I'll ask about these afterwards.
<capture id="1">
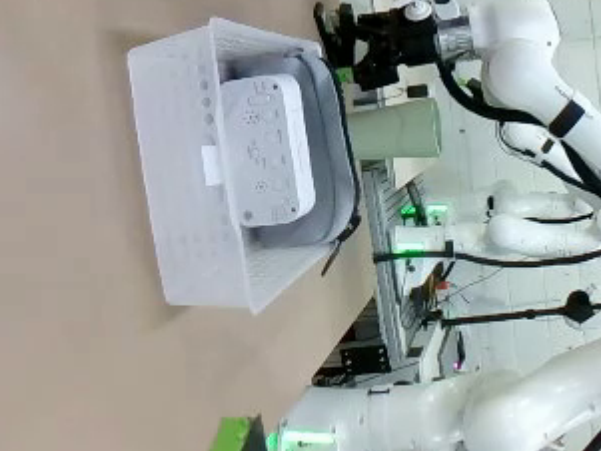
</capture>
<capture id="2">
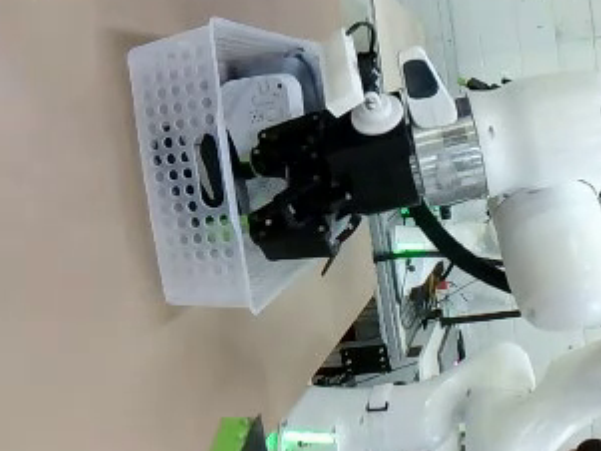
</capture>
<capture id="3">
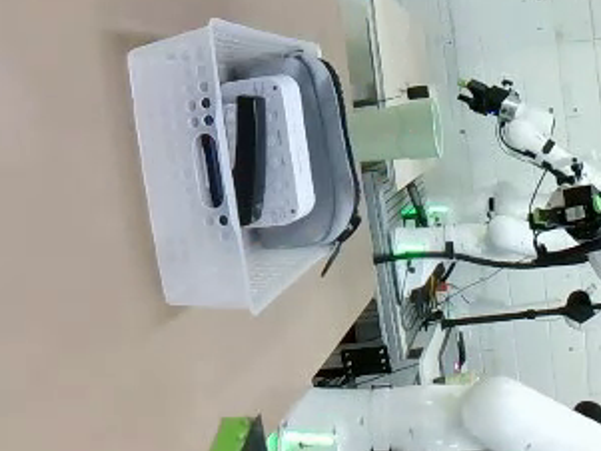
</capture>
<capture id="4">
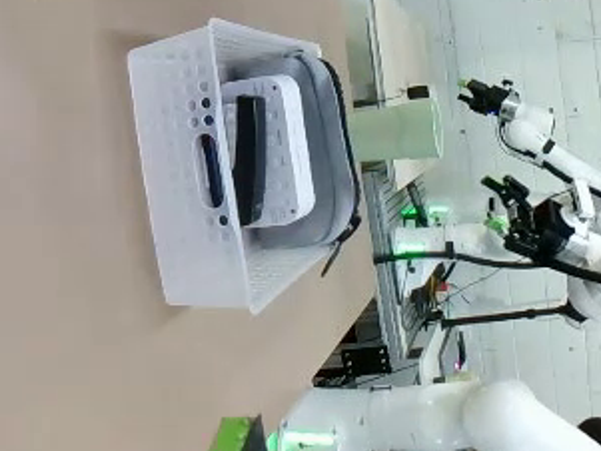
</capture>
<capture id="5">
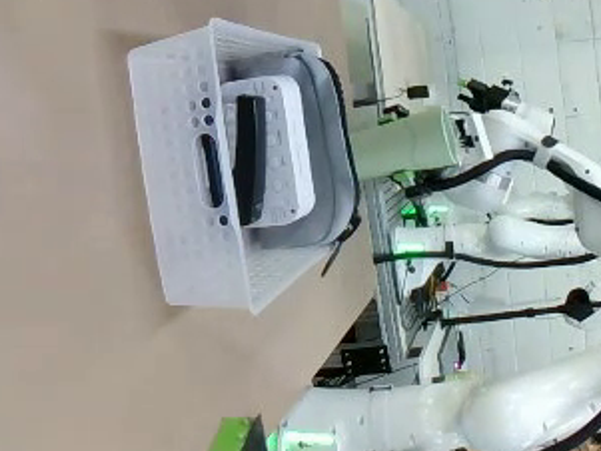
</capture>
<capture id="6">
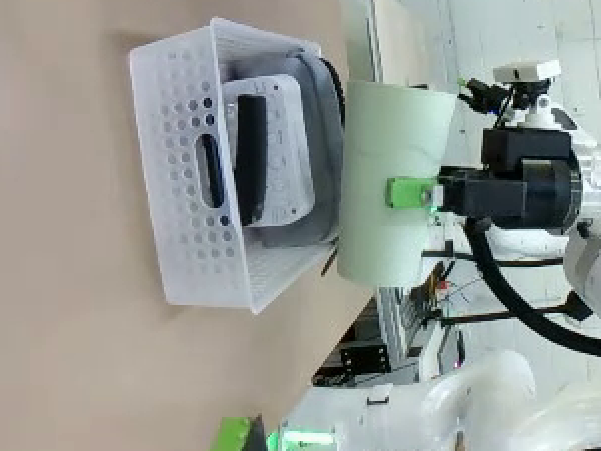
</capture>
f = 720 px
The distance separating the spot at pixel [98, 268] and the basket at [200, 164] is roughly 10.6 centimeters.
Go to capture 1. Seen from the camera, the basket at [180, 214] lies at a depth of 53.5 centimeters.
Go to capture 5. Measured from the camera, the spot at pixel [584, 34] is 372.0 centimeters away.
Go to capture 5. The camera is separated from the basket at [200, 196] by 52.5 centimeters.
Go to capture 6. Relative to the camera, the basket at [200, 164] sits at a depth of 51.9 centimeters.
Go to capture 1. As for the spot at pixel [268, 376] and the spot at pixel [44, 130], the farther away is the spot at pixel [268, 376].
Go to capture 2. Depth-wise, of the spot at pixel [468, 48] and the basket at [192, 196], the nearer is the basket at [192, 196].
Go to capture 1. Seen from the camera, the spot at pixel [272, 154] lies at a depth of 59.8 centimeters.
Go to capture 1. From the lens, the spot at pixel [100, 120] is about 49.3 centimeters away.
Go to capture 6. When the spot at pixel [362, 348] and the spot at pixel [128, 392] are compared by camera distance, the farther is the spot at pixel [362, 348].
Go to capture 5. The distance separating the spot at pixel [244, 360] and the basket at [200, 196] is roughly 22.5 centimeters.
